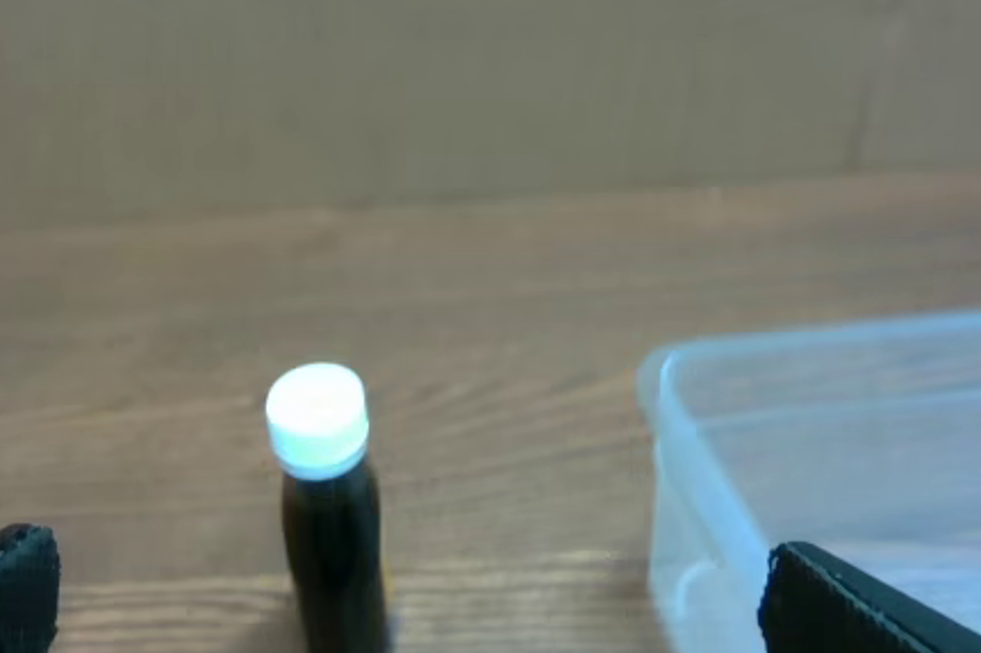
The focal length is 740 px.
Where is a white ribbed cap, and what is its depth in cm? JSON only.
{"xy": [317, 410], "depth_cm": 21.5}
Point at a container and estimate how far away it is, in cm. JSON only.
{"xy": [913, 442], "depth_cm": 28.3}
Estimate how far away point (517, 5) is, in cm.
54.1
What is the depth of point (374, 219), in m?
0.594
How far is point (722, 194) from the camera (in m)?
0.594
